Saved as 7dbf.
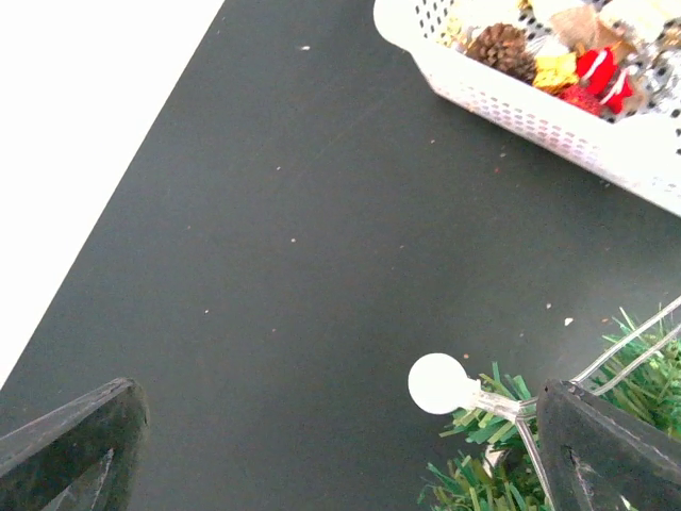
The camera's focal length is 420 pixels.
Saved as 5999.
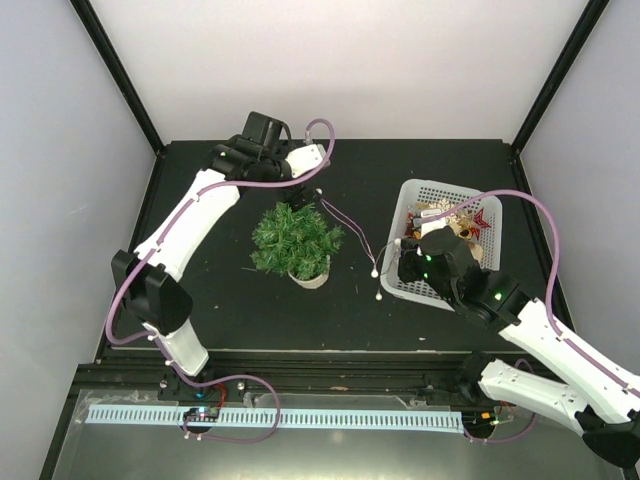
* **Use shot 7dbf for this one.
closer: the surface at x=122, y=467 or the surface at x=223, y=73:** The surface at x=122, y=467.
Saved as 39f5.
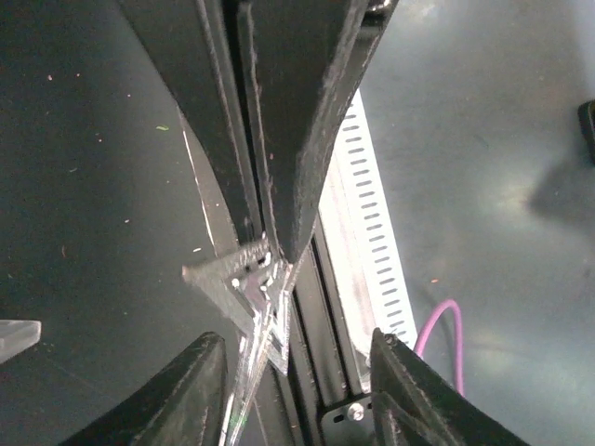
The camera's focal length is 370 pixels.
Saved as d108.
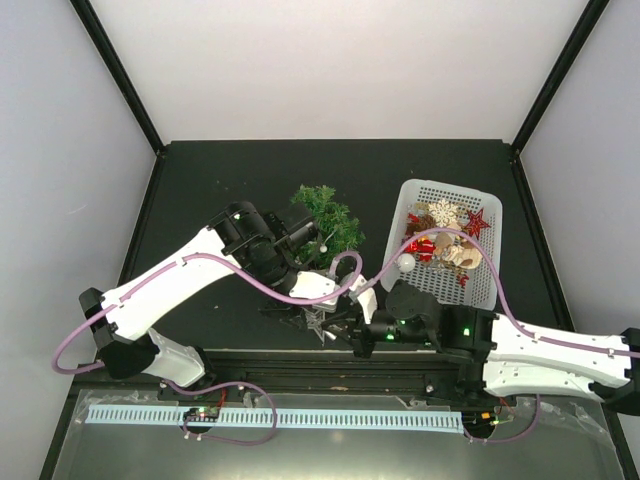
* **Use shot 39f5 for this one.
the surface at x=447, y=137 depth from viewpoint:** 15.0 inches.
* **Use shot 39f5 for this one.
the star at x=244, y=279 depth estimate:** 3.4 inches.
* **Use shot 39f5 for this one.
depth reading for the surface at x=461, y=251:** 15.2 inches.
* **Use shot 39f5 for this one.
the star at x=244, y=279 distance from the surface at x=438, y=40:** 15.5 inches.
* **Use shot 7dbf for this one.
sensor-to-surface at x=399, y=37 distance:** 12.2 inches.
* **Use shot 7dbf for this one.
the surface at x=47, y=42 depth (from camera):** 14.3 inches.
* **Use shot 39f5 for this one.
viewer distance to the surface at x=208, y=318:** 12.7 inches.
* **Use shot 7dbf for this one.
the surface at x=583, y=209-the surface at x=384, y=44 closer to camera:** The surface at x=583, y=209.
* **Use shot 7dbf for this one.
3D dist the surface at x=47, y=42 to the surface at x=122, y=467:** 16.6 inches.
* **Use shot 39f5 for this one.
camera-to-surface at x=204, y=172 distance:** 12.7 inches.
